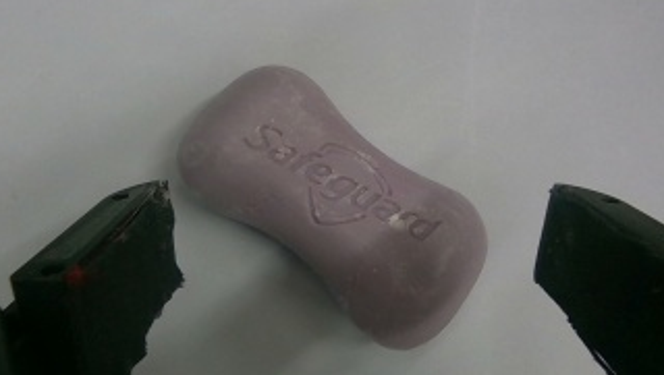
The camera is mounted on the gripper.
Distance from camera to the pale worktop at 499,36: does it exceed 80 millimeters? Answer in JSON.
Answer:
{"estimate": true}
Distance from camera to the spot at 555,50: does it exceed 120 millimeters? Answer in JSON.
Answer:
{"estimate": true}
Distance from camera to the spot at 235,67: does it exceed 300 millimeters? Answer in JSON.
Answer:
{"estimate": false}
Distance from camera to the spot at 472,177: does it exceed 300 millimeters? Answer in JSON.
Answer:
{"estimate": false}
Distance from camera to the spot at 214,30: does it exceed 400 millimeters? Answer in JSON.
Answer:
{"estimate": false}
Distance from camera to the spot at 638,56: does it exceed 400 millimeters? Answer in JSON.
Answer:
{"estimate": false}
